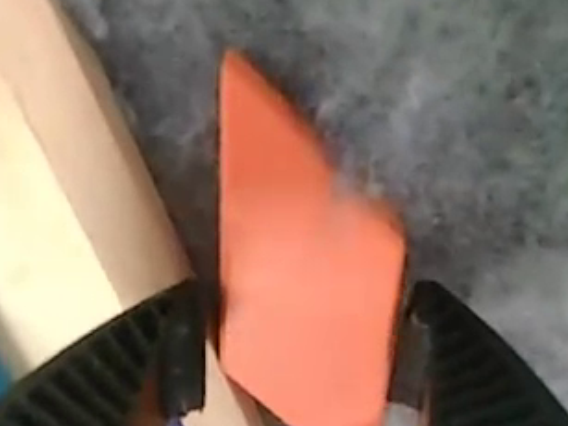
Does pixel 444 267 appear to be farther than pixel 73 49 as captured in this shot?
Yes

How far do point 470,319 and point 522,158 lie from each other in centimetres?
2.3

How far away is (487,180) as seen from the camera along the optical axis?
0.388ft

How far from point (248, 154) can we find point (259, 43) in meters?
0.014

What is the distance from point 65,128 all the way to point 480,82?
0.054 metres

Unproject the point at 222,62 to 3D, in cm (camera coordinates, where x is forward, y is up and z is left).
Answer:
(10.4, 1.9, 0.8)

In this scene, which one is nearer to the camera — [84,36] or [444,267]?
[84,36]

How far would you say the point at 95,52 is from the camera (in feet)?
0.349

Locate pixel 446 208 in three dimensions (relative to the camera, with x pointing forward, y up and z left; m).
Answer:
(0.121, 0.001, -0.023)

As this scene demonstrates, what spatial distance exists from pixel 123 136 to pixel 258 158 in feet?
0.060

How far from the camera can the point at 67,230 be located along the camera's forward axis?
118 millimetres

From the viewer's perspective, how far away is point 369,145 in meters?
0.115

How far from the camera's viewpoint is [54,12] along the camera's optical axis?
96 millimetres

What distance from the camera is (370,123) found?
0.113 metres

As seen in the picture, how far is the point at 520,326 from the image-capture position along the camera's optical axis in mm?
133

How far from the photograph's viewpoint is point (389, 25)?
105 mm

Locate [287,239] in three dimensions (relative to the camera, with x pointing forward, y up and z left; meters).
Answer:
(0.112, -0.004, 0.000)

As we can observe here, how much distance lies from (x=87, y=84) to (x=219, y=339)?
0.043m

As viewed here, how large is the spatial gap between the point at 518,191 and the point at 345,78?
0.101 feet

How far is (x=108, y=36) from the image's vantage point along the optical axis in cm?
10.5

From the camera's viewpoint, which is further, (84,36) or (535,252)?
(535,252)
